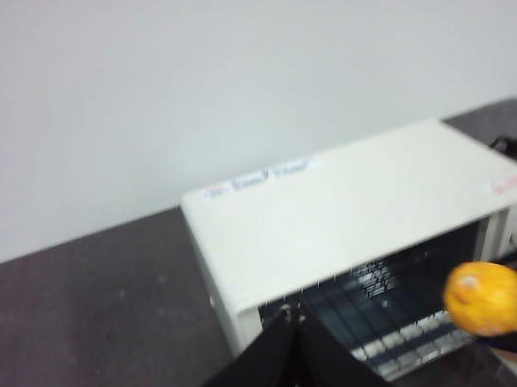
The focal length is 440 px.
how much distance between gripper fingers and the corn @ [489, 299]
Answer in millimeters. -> 154 millimeters.
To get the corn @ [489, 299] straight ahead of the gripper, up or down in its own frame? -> Move the gripper down.
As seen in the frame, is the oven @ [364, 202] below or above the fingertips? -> In the frame, the oven @ [364, 202] is above the fingertips.
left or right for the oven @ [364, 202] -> Right, no doubt.
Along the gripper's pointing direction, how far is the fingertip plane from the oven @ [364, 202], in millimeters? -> 337 millimeters.
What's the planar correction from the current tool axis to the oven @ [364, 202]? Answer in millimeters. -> It's 72 millimeters to the right and 61 millimeters down.
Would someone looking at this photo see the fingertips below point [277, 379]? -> No.
